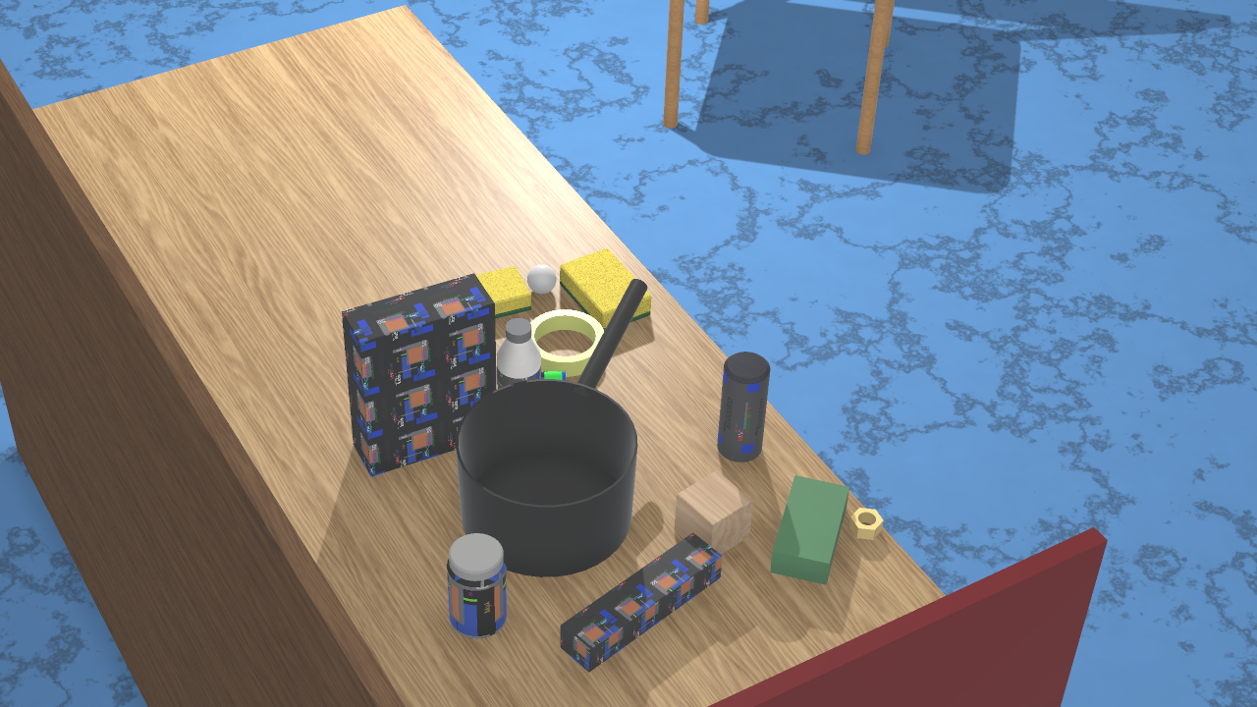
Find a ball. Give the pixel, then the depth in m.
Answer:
(541, 279), 2.514 m

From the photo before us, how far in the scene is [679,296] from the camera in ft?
11.529

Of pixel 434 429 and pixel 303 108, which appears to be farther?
pixel 303 108

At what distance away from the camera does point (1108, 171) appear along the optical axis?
150.66 inches

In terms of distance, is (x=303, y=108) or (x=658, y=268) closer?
(x=303, y=108)

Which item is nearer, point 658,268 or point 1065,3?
point 658,268

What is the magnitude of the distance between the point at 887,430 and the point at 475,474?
45.86 inches

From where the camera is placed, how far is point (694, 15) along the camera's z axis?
13.753 feet

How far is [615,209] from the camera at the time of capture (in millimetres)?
3692

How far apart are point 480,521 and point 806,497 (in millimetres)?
370

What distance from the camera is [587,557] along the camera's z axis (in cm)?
218.2

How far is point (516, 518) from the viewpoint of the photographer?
212.7 cm

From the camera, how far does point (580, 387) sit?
2247mm

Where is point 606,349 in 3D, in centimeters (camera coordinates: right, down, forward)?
(-2.5, -0.5, 228.1)

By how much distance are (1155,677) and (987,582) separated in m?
1.169

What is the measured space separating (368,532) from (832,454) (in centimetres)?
118.3

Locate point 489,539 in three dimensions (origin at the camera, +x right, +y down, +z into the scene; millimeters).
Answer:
(-145, 195, 2079)

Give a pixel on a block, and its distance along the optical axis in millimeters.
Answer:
[809, 529], 2203 millimeters

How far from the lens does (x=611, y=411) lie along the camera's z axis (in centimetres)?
224.1
